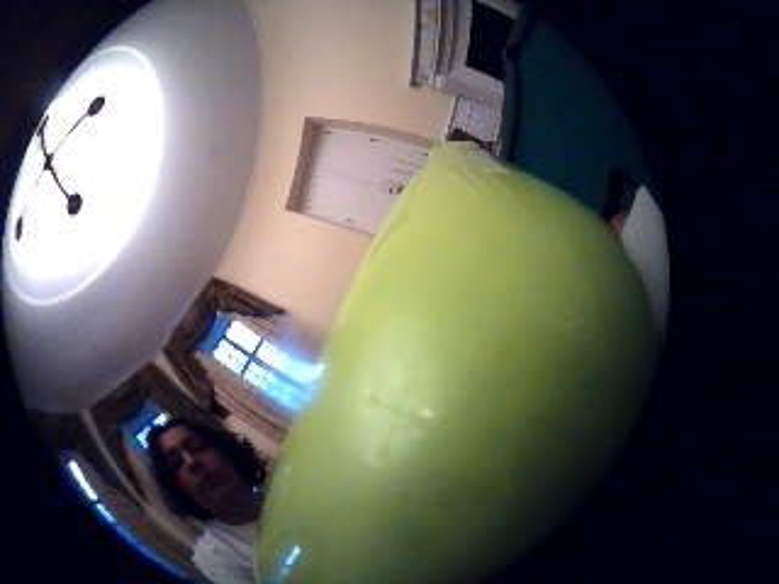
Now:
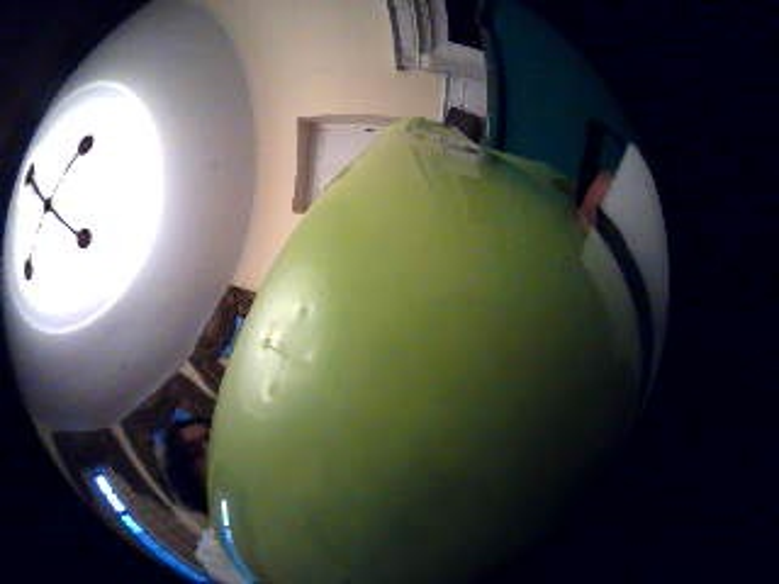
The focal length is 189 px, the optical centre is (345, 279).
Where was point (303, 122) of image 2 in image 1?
[309, 123]
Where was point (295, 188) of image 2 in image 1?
[291, 185]
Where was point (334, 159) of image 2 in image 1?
[334, 161]
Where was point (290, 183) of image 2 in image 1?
[288, 181]
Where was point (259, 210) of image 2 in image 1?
[252, 204]
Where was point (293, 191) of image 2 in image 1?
[288, 188]
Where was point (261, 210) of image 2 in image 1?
[254, 204]
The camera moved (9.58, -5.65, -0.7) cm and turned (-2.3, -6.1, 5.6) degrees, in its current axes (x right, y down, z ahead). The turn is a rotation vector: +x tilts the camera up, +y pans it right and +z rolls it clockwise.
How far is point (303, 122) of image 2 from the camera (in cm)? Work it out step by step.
In image 1: (309, 123)
Lens distortion: too large to triangulate
Depth by eye ≈ 221.5 cm
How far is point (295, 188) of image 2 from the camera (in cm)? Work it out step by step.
In image 1: (291, 185)
Lens distortion: too large to triangulate
Depth by eye ≈ 262.9 cm
